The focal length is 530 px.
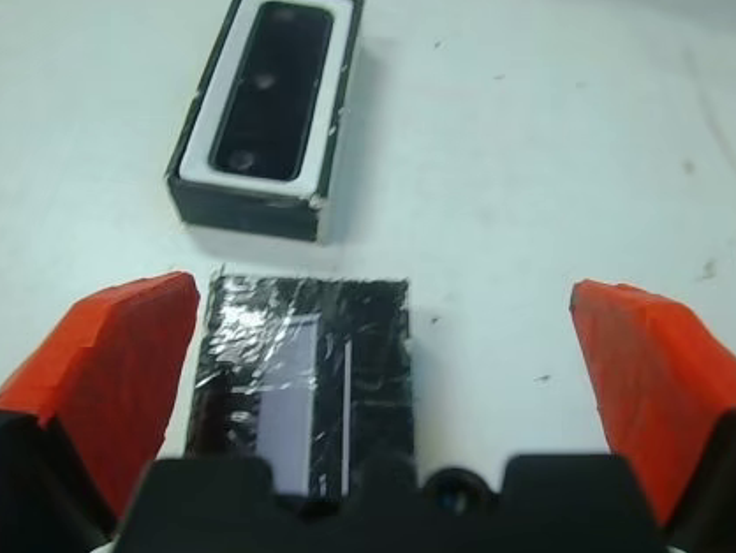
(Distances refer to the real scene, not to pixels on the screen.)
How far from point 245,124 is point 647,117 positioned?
0.609 ft

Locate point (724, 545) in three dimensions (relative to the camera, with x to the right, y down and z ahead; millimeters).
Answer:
(52, 39, 71)

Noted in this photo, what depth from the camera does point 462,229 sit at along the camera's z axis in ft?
0.698

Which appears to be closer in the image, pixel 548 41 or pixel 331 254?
pixel 331 254

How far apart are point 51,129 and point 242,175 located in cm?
9.6

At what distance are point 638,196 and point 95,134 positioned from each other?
22.6cm

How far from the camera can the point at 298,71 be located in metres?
0.215

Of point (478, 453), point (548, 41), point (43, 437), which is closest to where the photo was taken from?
point (43, 437)

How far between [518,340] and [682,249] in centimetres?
8.6

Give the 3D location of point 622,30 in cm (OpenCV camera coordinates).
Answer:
(13.4, -12.8, 29.0)

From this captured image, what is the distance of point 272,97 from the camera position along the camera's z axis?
0.207 meters

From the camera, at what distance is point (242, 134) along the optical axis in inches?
7.72

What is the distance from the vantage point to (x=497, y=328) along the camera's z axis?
189 mm

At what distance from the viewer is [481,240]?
0.690 ft

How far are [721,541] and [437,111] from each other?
0.209m

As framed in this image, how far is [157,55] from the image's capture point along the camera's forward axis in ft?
0.834

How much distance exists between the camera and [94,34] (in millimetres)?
259

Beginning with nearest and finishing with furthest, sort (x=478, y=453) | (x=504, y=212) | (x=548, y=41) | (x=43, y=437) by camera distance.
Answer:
(x=43, y=437) → (x=478, y=453) → (x=504, y=212) → (x=548, y=41)

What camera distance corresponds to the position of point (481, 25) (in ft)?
0.931

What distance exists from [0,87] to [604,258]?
0.850 feet

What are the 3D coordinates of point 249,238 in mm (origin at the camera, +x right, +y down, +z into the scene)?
(-44, -14, 204)

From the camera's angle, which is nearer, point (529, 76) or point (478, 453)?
point (478, 453)

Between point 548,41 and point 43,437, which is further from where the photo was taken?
point 548,41
